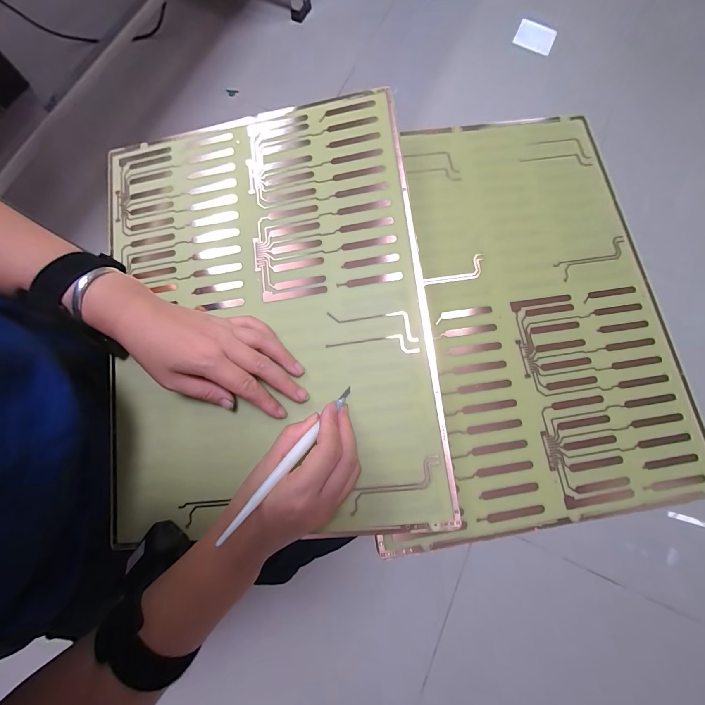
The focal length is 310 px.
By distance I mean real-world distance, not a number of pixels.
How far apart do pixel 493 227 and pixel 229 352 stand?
30.3cm

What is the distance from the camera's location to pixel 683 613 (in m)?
1.386

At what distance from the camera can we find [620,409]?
303 mm

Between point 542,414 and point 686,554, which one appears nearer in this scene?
point 542,414

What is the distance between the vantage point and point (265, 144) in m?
0.343

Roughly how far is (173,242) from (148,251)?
30 millimetres

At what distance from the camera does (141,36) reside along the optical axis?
3.279 ft

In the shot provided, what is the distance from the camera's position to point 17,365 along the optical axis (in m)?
0.204

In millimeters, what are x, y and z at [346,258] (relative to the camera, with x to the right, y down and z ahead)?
(-6, -93, 312)

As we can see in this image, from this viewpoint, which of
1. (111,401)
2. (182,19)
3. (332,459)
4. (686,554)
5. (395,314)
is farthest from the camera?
(686,554)

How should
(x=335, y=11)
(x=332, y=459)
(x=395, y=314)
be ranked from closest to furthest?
(x=332, y=459) → (x=395, y=314) → (x=335, y=11)

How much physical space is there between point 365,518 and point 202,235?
1.069 ft

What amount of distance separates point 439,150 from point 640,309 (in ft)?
0.911

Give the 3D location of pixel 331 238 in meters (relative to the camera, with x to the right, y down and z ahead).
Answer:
(-0.021, -0.115, 0.317)

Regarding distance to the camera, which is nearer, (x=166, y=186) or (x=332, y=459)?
(x=332, y=459)

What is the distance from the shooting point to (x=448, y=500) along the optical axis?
26.6cm

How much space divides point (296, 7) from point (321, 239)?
1204 mm

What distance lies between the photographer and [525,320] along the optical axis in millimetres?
321

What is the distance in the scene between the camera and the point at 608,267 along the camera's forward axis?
13.31 inches

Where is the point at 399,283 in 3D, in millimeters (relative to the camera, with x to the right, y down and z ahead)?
(45, -66, 300)

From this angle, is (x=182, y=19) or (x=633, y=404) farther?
(x=182, y=19)

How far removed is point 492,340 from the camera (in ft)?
1.035

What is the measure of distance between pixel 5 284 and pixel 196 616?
0.285 meters
